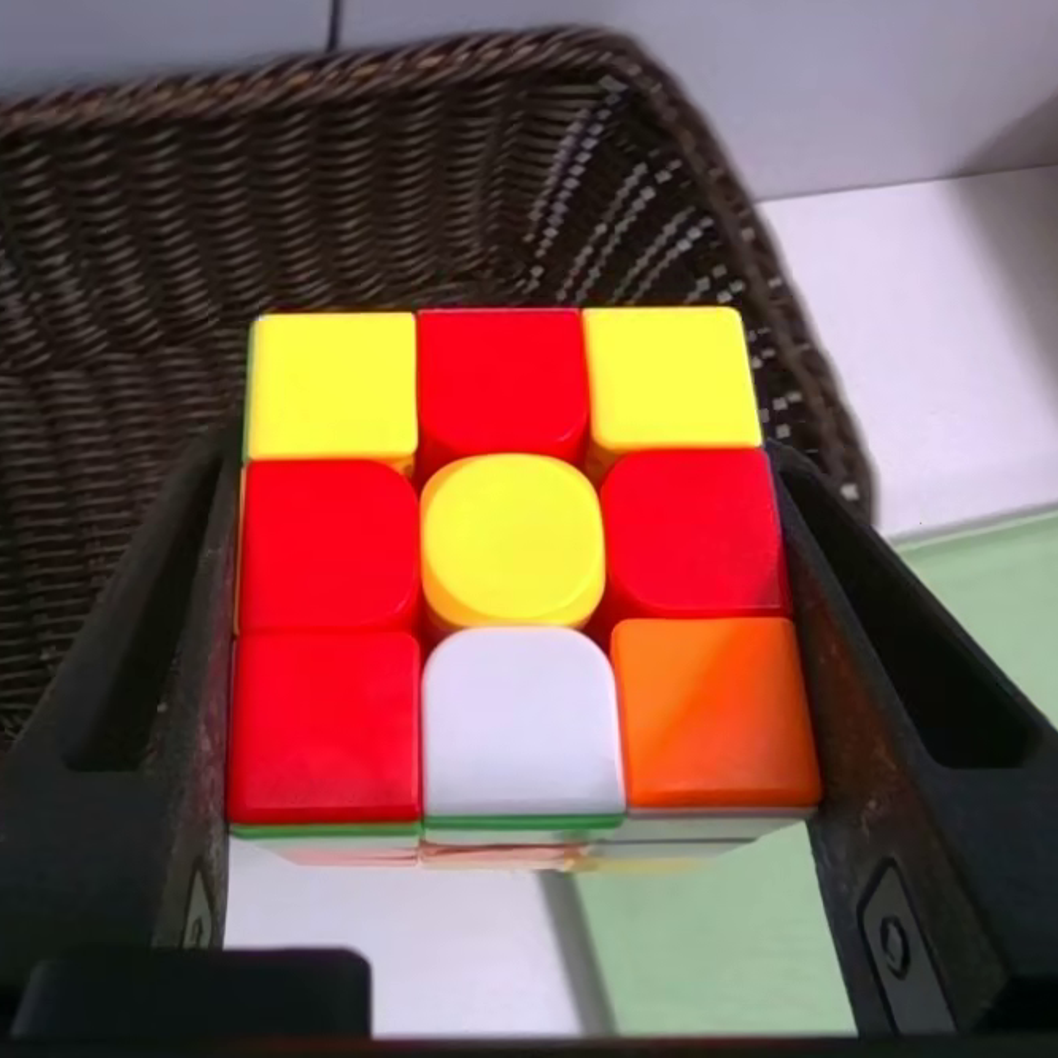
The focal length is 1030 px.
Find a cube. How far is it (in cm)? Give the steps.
Position in the image: (329, 409)
Edges: (248, 392), (415, 392)
Size in the image = 415 - 248 = 167 px
Actual size ≈ 2.0 cm
Depth = focal length × actual size / size in the image = 1030 × 2.0 / 167 = 12.3 cm
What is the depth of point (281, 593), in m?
0.11
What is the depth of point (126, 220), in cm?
32.5
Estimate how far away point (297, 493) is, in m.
0.12
